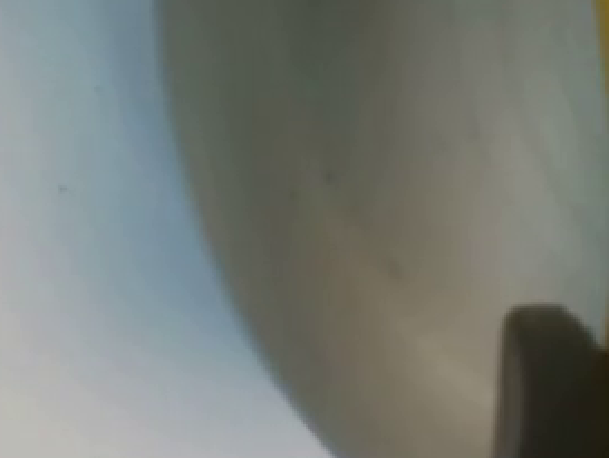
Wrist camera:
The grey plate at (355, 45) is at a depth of 17.5 cm.
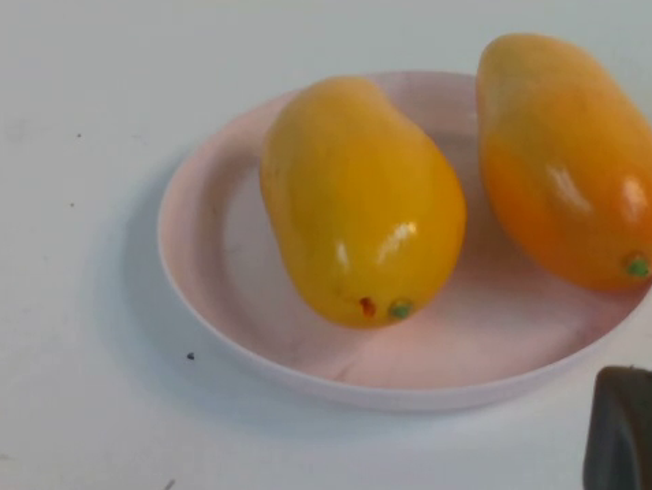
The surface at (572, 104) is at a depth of 26.4 cm.
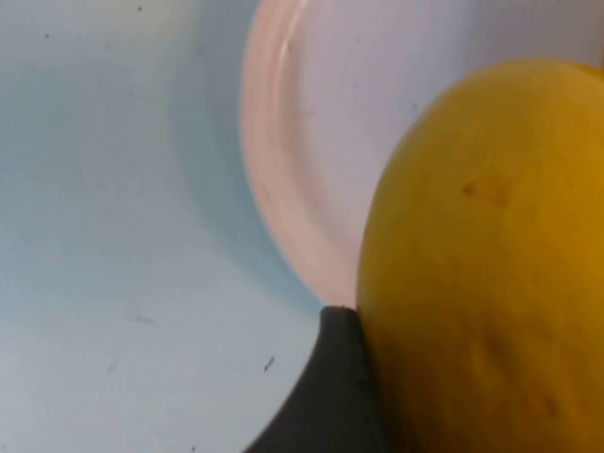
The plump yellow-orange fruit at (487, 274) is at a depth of 7.7 cm.
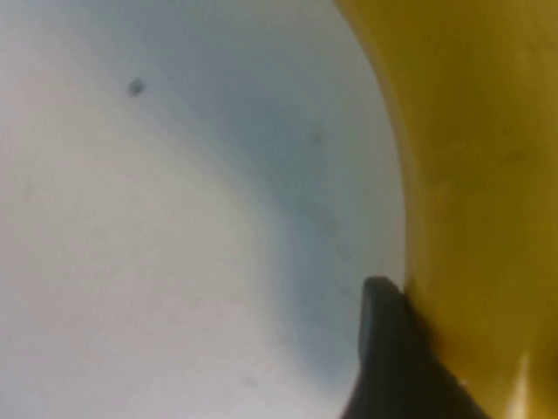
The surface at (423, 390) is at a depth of 7.3 cm.
